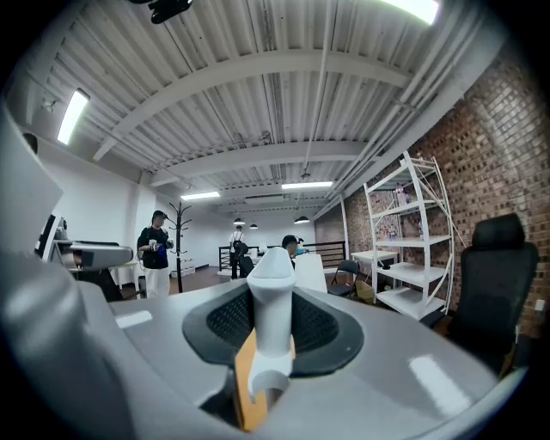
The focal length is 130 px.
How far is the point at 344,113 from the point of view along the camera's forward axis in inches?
57.31

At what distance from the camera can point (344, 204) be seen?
3.813 m

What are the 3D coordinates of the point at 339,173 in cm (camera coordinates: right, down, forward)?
(173.7, -120.0, 328.4)

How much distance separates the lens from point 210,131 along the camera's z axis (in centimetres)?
173.2

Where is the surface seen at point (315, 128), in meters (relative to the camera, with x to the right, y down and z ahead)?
(0.641, -1.435, 1.821)

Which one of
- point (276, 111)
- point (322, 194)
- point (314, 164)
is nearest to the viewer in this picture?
point (276, 111)

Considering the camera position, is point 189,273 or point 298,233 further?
point 298,233

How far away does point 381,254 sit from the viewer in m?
1.799

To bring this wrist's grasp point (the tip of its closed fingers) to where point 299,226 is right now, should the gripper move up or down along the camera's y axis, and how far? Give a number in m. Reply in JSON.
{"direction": "down", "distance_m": 0.345}

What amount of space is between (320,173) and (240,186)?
2.454m

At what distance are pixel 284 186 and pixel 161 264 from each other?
2.621m

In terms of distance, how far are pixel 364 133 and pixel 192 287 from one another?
487.6cm

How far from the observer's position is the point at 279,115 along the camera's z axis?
1.589 metres

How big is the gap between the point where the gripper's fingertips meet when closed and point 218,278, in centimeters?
420.9

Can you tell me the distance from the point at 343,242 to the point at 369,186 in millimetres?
1908

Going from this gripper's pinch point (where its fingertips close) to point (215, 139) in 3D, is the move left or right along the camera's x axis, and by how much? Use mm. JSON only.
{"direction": "left", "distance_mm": 1059}

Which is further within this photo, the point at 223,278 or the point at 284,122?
the point at 223,278

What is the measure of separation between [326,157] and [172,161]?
10.469 ft

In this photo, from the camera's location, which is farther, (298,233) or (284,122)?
(298,233)

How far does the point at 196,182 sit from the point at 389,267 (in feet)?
15.652

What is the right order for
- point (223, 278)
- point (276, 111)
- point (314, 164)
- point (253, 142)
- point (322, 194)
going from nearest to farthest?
point (276, 111) < point (253, 142) < point (314, 164) < point (223, 278) < point (322, 194)

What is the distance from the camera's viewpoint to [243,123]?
1.677m

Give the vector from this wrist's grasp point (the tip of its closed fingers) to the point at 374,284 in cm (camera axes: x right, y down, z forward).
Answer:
(150.7, 98.9, 145.8)

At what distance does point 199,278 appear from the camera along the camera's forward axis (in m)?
3.241

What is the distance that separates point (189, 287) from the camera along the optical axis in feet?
8.254

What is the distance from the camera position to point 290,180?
12.198 feet

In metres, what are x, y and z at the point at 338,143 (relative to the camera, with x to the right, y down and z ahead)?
(1.122, -1.318, 2.038)
